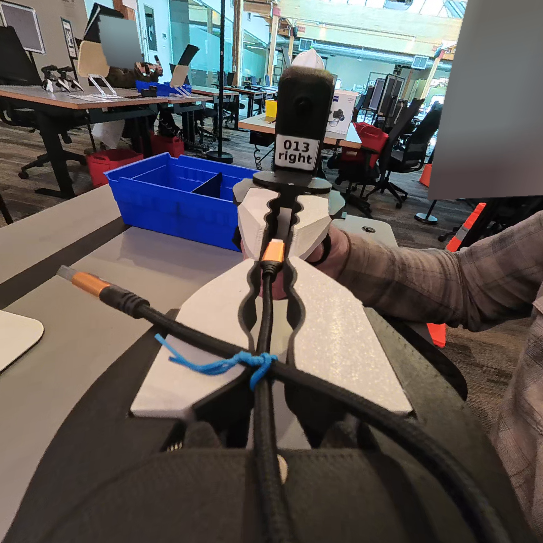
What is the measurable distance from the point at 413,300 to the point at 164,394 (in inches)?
14.80

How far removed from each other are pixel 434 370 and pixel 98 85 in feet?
9.992

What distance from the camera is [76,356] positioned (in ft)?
0.996

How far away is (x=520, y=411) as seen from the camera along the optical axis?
0.231 m

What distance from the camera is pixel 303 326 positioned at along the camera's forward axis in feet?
0.280

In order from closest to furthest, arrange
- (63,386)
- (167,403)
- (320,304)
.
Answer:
(167,403)
(320,304)
(63,386)

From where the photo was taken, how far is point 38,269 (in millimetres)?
416

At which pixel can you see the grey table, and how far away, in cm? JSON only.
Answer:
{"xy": [65, 362], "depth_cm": 29.5}

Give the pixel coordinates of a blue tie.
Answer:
[257, 362]

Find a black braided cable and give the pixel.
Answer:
(266, 313)

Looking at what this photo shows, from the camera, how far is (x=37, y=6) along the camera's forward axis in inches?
204.96

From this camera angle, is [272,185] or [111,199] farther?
[111,199]

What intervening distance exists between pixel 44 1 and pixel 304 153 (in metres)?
7.981

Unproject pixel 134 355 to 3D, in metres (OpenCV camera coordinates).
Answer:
(-0.038, 0.024, 0.075)

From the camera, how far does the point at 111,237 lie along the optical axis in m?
0.517

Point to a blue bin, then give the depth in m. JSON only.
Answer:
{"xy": [173, 202], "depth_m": 0.492}

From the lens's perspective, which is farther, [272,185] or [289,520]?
[272,185]

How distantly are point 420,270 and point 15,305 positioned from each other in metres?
0.537

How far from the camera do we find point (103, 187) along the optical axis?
2.319ft

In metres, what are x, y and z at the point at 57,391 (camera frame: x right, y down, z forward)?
(-0.215, 0.121, 0.268)

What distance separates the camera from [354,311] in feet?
0.301
